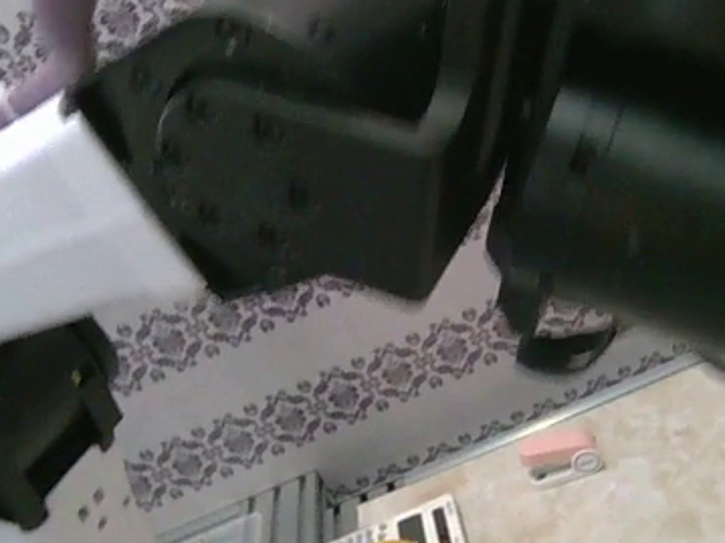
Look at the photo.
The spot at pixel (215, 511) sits 84.5 cm from the camera.
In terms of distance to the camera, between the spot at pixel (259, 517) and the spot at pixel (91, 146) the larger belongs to the spot at pixel (259, 517).
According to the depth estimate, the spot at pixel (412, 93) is 15.0 cm from the camera.
